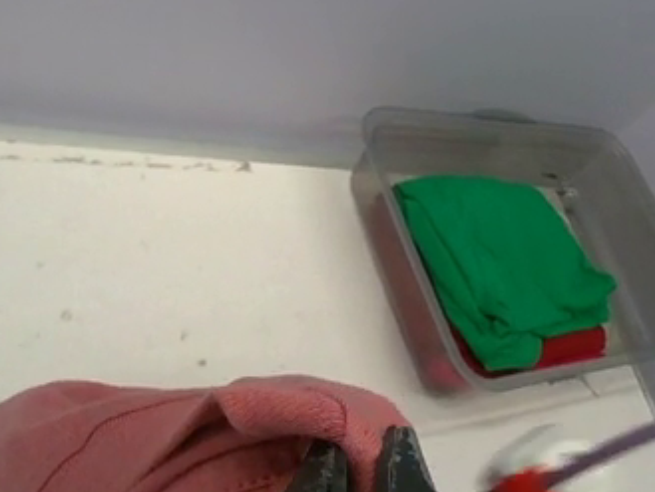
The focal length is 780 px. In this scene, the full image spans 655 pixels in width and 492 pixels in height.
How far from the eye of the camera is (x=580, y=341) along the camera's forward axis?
79.4 centimetres

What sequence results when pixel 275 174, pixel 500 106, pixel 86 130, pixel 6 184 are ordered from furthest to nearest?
pixel 500 106 → pixel 275 174 → pixel 86 130 → pixel 6 184

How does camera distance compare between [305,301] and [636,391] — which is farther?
[636,391]

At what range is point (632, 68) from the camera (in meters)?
0.864

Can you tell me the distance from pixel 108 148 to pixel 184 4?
15.2 cm

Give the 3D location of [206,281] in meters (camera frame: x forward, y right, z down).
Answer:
(0.679, -0.102, 0.032)

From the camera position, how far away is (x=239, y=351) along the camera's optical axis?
657 mm

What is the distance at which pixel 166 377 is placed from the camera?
0.615 meters

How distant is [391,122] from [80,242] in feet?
1.013

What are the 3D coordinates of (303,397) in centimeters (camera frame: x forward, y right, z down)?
(13.8, -0.4, 2.7)

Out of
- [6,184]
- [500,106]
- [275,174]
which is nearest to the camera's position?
[6,184]

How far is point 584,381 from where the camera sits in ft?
2.755

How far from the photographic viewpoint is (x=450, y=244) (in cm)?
74.1

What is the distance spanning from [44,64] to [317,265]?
0.283 meters

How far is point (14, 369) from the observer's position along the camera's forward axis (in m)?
0.566

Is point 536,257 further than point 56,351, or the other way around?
point 536,257

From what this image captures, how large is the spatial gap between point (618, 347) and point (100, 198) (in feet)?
1.977

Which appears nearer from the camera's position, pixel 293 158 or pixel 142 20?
pixel 142 20

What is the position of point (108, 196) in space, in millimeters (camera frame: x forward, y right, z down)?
(680, -182, -40)

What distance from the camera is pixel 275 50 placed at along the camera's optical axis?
0.696m

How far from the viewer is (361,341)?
72.2 cm

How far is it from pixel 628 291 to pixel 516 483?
68.8cm

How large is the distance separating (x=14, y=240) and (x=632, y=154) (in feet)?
2.415
